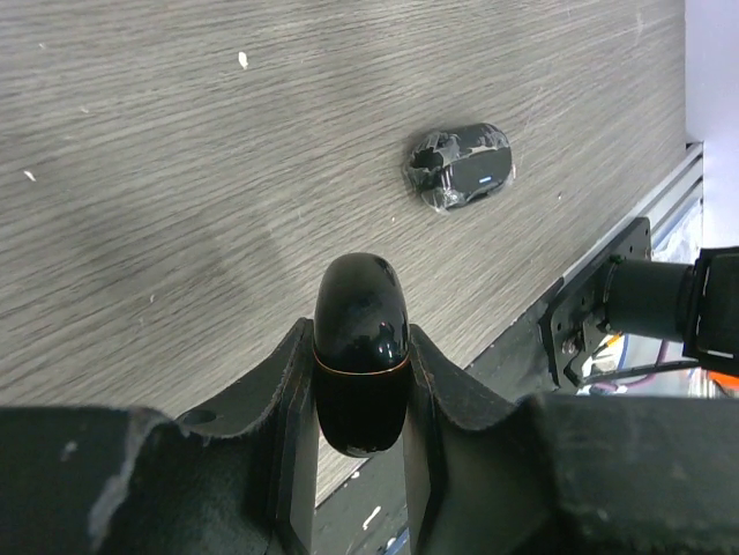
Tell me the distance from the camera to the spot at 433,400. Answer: 3.3 in
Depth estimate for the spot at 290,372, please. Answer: 3.9 in
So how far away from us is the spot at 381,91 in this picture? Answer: 8.2 in
